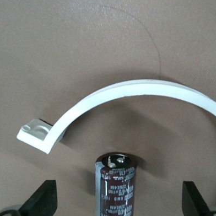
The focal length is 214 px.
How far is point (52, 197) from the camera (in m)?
0.143
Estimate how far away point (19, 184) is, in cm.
18.6
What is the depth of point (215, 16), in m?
0.136
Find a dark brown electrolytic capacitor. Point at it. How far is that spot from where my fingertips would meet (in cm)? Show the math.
Where the fingertips would meet: at (119, 193), depth ≈ 16.4 cm
Dark brown electrolytic capacitor: at (116, 190), depth ≈ 14.7 cm
Ahead = object depth - fingertip depth = 14.7 - 16.4 = -1.7 cm
Right of the fingertips ≈ -0.1 cm
Down from the fingertips ≈ -0.8 cm
Distance = sqrt(ahead^2 + right^2 + down^2) = sqrt((-1.7)^2 + (-0.1)^2 + (-0.8)^2) = 1.9 cm
